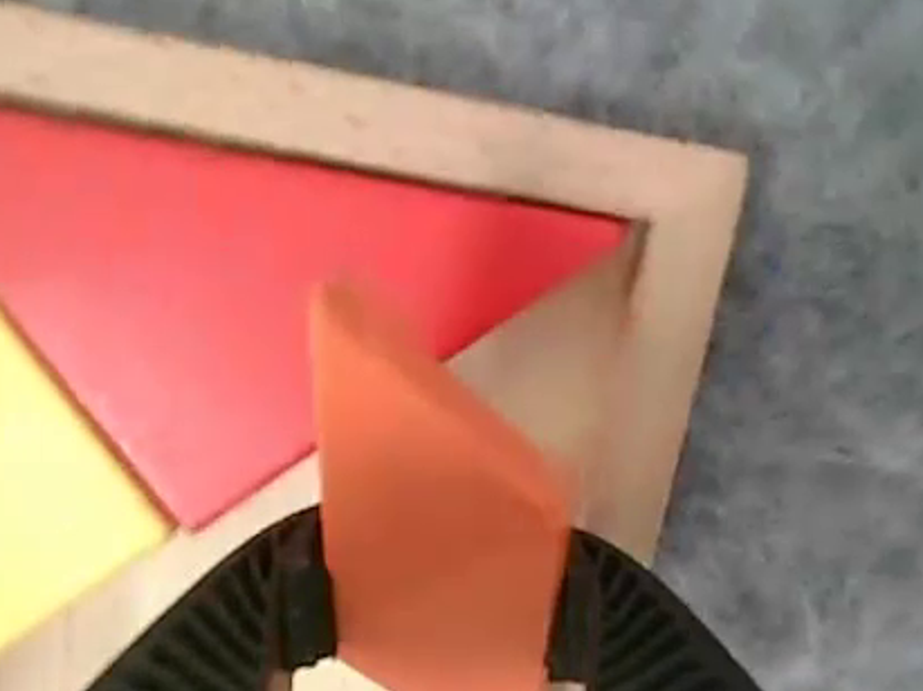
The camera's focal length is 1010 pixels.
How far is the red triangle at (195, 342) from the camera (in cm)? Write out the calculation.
Actual size ≈ 4.7 cm
Edge pixels: (165, 505), (232, 150)
Apparent size = √((232 − 165)² + (505 − 150)²) = 361 px
Distance from the camera = focal length × actual size ÷ apparent size = 1010 × 4.7 ÷ 361 = 13.1 cm
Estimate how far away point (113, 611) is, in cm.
14.4
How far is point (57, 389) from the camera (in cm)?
13.1
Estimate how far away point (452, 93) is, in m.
0.13
